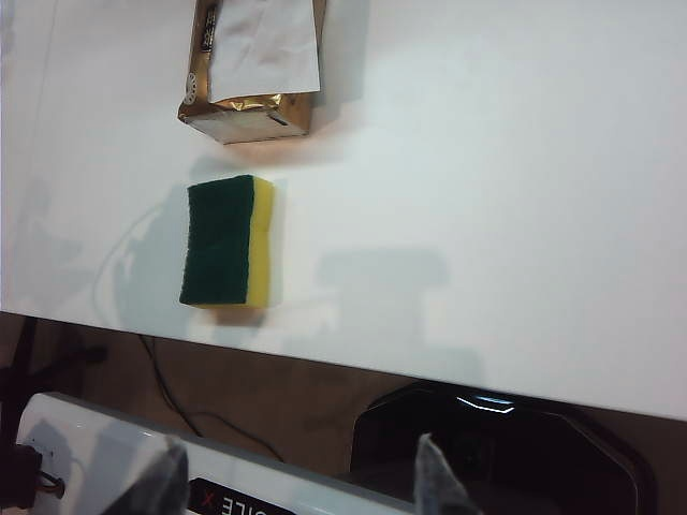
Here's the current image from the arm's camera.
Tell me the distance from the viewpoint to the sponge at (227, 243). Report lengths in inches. Somewhere near 15.2 inches.
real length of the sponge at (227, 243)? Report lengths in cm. Around 10.2 centimetres, longest side.
